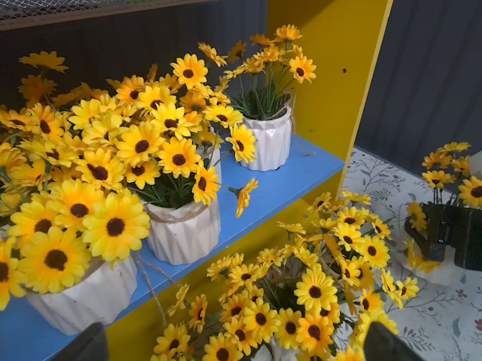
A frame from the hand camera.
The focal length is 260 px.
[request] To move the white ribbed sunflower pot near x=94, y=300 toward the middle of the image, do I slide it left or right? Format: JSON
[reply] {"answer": "right"}
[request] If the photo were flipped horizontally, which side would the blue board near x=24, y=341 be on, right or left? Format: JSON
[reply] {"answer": "right"}
